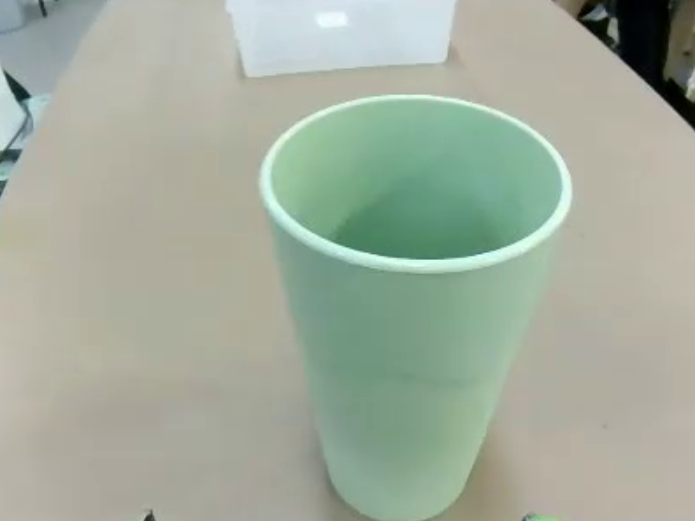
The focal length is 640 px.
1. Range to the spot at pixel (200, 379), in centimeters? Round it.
32
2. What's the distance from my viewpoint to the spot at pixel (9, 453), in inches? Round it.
11
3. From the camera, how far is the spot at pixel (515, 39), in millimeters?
646
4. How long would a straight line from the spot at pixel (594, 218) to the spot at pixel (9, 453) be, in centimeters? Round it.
38
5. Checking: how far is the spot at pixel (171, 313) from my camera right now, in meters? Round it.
0.36
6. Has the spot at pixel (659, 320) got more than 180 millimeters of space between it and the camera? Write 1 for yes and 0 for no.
1
